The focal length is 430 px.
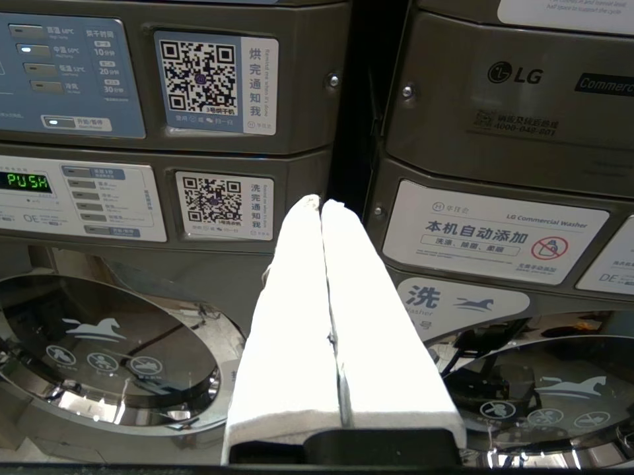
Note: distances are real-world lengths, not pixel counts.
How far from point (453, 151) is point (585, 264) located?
0.202 metres

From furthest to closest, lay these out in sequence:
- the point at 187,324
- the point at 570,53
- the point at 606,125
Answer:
the point at 187,324 → the point at 606,125 → the point at 570,53

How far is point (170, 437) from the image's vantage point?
89.2 centimetres

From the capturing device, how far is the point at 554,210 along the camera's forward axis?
42.6cm

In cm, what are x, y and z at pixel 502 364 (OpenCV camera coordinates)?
(26.5, 18.3, 64.5)

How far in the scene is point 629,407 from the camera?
2.311ft

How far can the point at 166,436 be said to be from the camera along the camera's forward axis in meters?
0.893

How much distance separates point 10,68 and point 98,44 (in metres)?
0.085

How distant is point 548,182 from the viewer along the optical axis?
1.331ft

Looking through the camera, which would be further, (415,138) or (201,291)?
(201,291)

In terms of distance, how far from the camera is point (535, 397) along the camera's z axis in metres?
0.695

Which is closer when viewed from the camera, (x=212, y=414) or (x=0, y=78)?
(x=0, y=78)

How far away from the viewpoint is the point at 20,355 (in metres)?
0.732

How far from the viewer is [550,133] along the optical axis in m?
0.373

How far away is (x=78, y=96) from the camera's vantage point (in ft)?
1.179

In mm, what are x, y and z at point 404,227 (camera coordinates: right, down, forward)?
(91, -10, 465)

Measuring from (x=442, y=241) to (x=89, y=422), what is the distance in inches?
29.54

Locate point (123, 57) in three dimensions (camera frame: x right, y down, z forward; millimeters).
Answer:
(-156, -145, 337)

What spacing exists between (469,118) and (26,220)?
0.471 m

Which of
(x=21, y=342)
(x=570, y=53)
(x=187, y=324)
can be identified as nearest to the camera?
(x=570, y=53)

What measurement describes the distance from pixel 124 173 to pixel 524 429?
2.463 ft

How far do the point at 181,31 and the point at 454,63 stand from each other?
21.3cm
